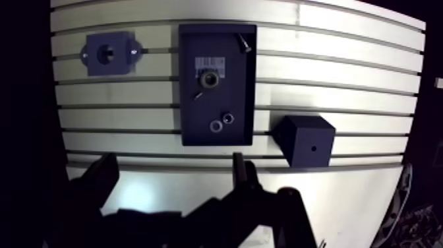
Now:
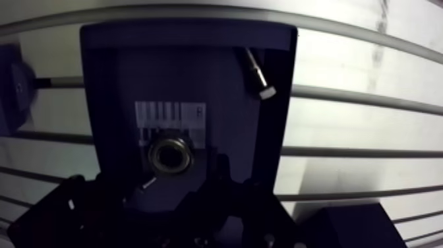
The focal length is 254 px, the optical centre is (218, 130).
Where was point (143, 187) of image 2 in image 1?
[196, 97]
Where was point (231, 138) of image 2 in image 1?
[235, 72]
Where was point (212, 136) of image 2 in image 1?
[227, 71]
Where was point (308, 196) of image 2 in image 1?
[276, 107]
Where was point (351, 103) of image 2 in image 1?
[287, 57]
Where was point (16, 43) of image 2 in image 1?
[133, 32]
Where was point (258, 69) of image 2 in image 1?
[244, 41]
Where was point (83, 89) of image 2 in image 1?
[169, 53]
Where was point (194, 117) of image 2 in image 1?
[219, 63]
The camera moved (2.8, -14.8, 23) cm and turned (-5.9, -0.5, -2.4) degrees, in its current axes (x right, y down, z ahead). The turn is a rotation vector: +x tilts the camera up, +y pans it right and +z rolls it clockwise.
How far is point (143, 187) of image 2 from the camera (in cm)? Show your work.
Same point in image 1: (196, 97)
Lens distortion: too large to triangulate
Depth by eye ~ 20.0 cm
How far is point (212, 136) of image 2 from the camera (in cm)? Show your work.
Same point in image 1: (227, 71)
Lens distortion: small
Without the rotation = (227, 71) rotated by (5.9, 0.5, 2.4) degrees = (233, 43)
Shift in y = 43 - 136 = -93 px
Pixels from centre = 43 - 130 = -87 px
Depth = (focal length * move down - pixels from centre * move ahead) / shift = (254 * (-14.8) - (-87) * 23) / (-93) = (-3759.2 - (-2001)) / (-93) = -1758.2 / (-93) = 18.9 cm
